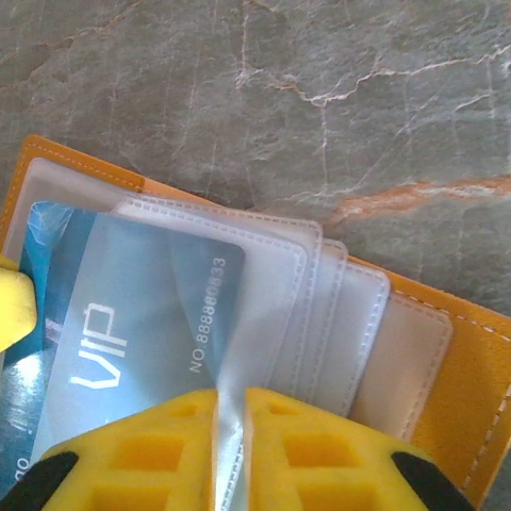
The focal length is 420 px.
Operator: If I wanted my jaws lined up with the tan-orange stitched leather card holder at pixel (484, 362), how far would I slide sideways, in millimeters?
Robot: 45 millimetres to the right
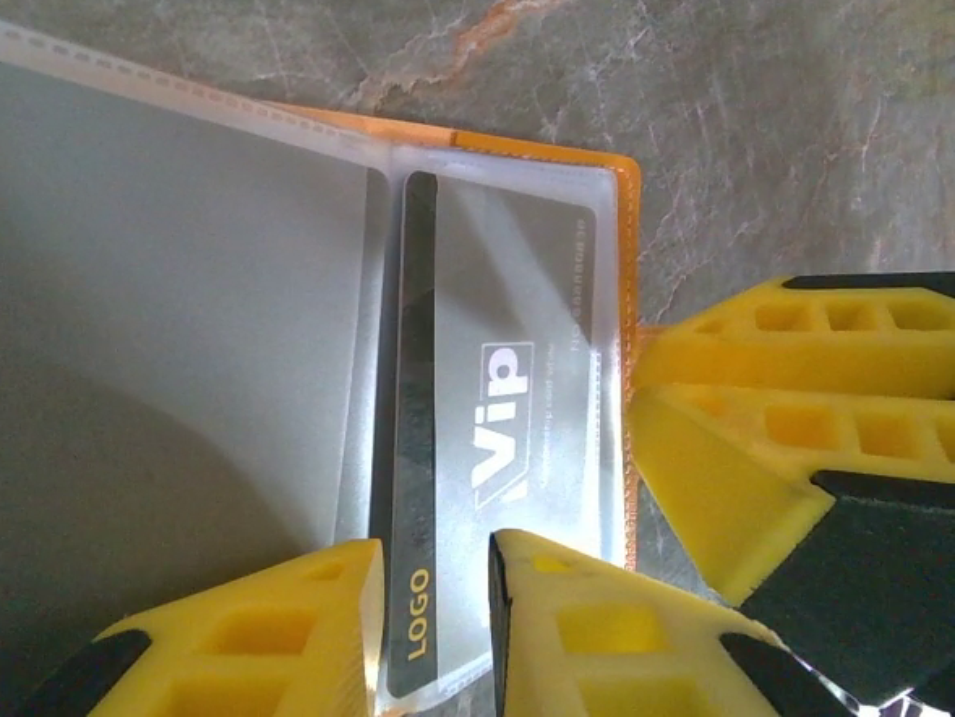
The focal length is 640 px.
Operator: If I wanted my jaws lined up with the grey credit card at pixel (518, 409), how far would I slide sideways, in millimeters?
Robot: 15 millimetres to the right
